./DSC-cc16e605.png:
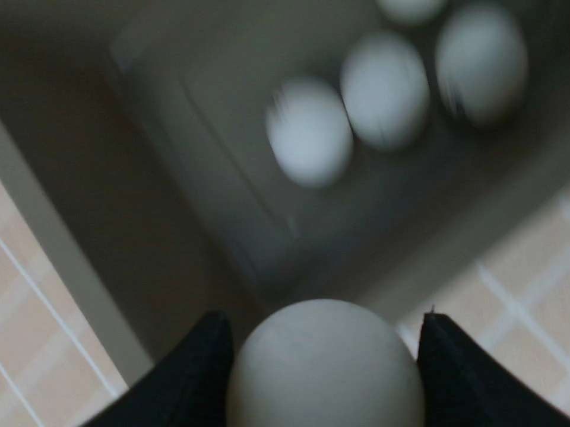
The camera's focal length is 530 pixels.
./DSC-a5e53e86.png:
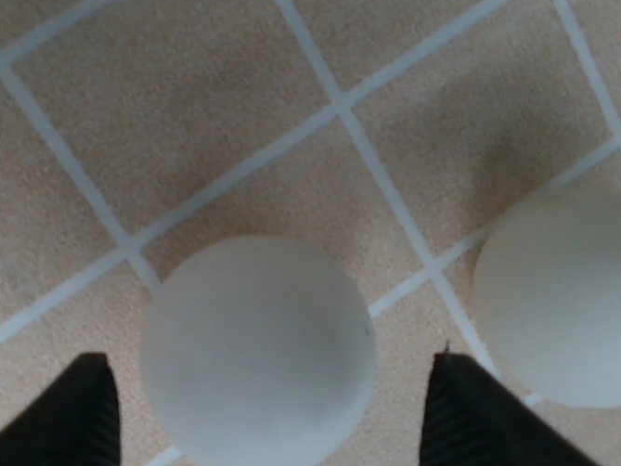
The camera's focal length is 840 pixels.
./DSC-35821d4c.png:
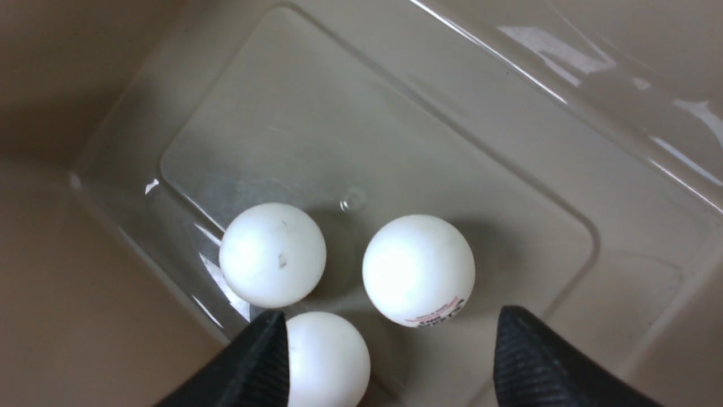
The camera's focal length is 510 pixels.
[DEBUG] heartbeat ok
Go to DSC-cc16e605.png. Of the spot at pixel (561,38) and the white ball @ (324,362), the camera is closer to the white ball @ (324,362).
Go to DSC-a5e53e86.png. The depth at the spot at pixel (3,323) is 14.5cm.
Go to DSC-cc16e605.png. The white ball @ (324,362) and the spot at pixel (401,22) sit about 22.1cm from each other.
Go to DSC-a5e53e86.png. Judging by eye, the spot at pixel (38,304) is 14.6cm from the camera.
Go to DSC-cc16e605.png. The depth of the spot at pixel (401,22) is 26.2cm.
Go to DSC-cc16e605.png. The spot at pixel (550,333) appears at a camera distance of 24.1cm.
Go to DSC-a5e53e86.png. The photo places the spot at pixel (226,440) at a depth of 12.5cm.
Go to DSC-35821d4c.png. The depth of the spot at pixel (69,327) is 17.9cm.
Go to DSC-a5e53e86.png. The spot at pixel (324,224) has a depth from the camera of 15.9cm.
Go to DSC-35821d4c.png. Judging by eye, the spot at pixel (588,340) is 18.9cm from the camera.
